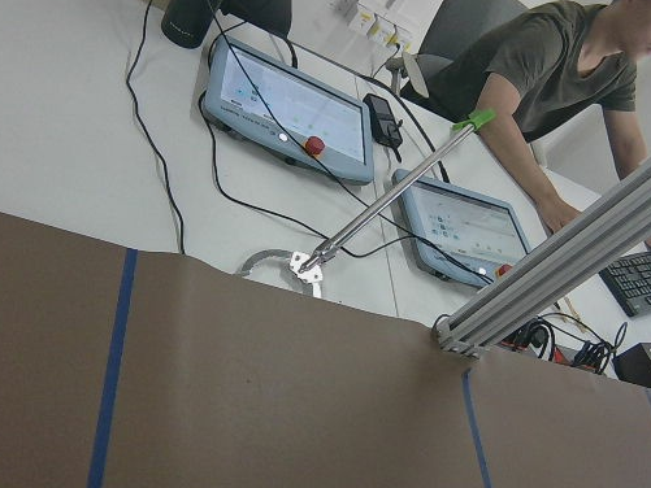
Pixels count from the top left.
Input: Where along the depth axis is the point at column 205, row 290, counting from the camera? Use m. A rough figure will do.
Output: Depth: 0.59 metres.
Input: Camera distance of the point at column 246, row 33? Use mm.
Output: Its depth is about 1113 millimetres.
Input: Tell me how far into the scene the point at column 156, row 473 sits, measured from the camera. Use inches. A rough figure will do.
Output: Roughly 18 inches.
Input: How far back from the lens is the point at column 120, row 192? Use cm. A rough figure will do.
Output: Maybe 75 centimetres.
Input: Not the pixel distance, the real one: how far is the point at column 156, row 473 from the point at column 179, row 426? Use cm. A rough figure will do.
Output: approx 4 centimetres
